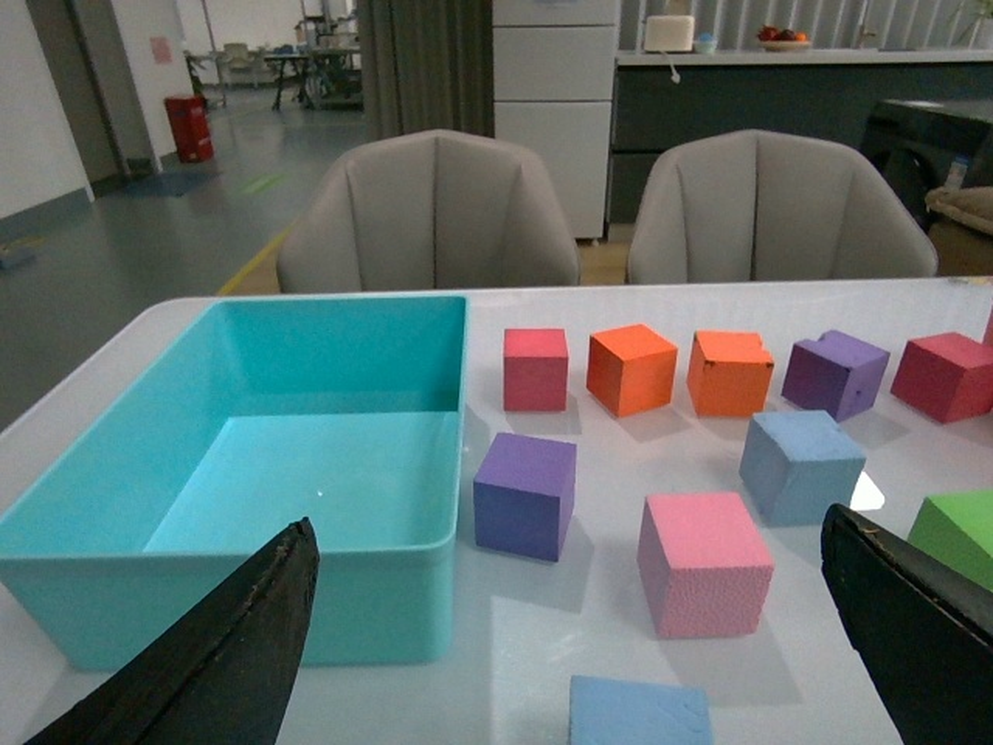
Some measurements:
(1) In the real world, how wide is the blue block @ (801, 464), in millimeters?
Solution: ~87 millimeters.
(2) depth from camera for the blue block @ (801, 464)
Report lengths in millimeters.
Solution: ~418 millimeters.
